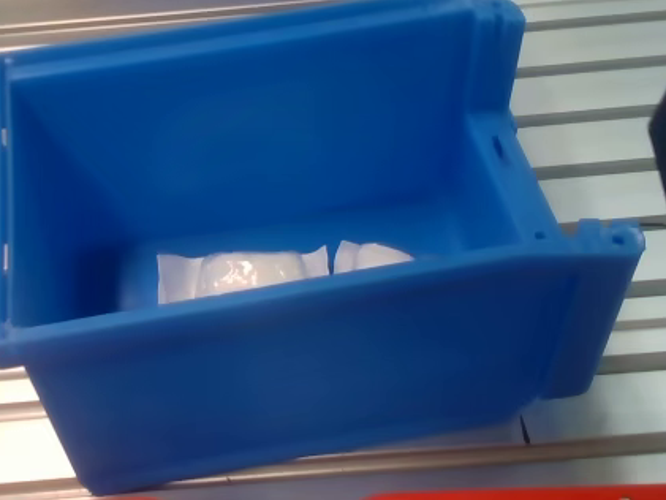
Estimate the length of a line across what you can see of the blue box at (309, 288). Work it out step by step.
Real size ≈ 18.8 cm
Endpoints: (269, 16), (334, 449)
Size in pixels = √((334 - 269)² + (449 - 16)²) = 438 px
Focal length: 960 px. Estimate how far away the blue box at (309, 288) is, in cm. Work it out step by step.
Distance = focal length × real size / size in pixels = 960 × 18.8 / 438 = 41.2 cm
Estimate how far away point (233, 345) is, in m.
0.339
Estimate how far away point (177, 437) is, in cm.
38.5
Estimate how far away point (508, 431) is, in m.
0.420
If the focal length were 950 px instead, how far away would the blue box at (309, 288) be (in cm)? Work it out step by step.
Distance = focal length × real size / size in pixels = 950 × 18.8 / 438 = 40.8 cm
